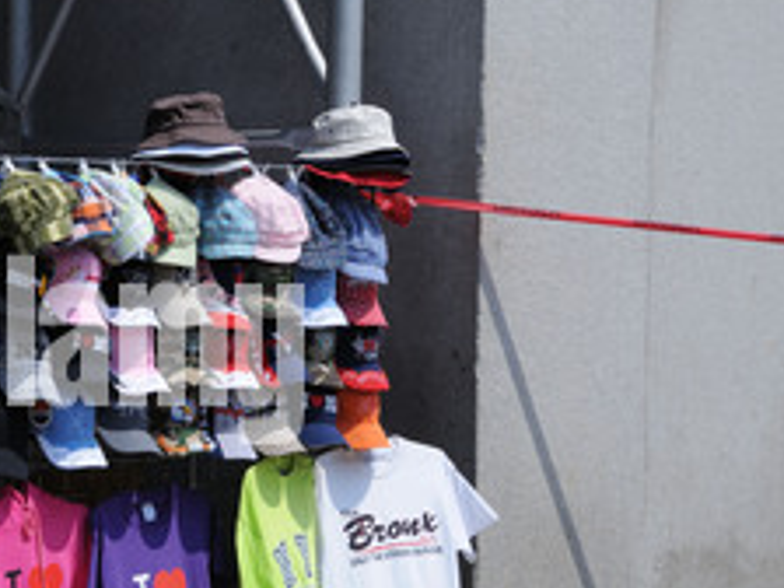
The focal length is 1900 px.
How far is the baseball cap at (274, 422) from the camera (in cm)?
567.6
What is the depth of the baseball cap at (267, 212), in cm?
561.3
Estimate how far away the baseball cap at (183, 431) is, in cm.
550.8
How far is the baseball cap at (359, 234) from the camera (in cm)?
587.9
